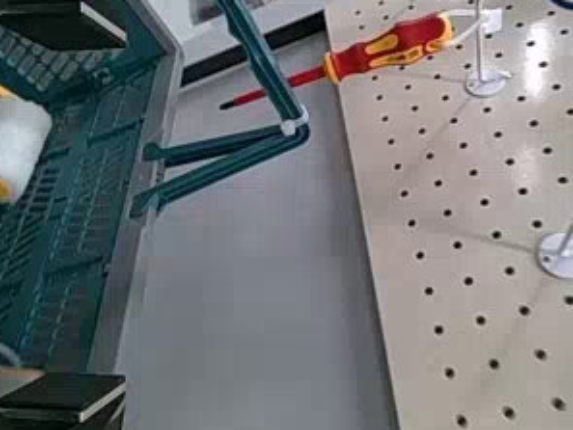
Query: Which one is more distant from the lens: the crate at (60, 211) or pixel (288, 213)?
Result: pixel (288, 213)
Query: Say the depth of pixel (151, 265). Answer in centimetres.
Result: roughly 48.0 centimetres
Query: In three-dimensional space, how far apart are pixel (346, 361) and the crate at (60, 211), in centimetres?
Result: roughly 23.8 centimetres
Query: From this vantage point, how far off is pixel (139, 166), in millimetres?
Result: roughly 300 millimetres
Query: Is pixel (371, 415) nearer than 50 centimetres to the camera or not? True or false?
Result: true
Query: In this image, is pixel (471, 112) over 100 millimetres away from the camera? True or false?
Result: true
